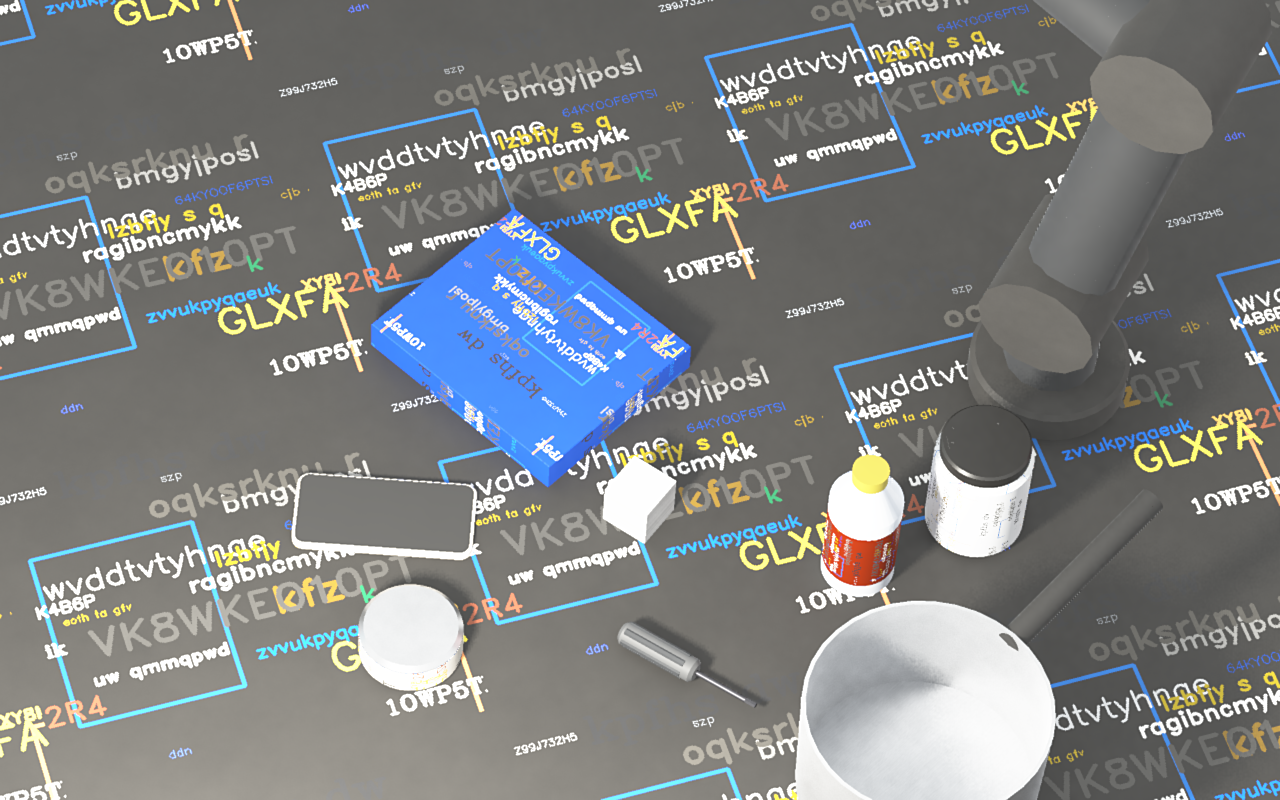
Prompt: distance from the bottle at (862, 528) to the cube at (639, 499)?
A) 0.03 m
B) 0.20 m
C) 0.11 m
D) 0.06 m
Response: B

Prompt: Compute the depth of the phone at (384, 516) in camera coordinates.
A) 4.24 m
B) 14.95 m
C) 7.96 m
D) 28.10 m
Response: A

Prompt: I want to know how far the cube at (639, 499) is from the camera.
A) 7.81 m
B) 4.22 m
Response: B

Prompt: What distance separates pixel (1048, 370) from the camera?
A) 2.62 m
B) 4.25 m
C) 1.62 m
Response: B

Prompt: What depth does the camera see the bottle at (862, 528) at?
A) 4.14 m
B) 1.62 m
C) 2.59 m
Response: A

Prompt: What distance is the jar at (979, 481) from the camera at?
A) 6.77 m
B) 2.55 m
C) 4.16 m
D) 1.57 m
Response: C

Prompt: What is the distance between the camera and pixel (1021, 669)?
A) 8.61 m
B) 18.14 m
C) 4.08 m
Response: C

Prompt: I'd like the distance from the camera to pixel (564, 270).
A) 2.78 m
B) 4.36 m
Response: B

